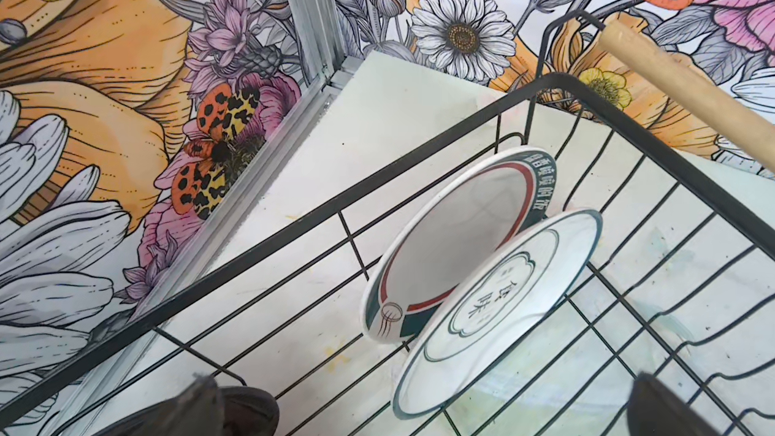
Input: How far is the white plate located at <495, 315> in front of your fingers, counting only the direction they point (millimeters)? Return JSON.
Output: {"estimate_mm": 167}
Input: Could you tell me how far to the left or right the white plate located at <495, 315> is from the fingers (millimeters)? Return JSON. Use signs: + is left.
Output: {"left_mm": -54}
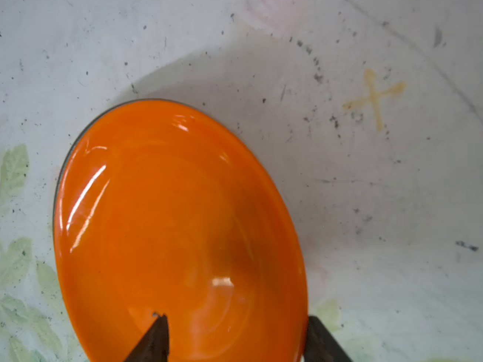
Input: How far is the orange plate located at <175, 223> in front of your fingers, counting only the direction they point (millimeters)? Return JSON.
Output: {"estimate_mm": 60}
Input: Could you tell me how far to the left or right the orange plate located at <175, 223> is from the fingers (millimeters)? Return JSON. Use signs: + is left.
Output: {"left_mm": 33}
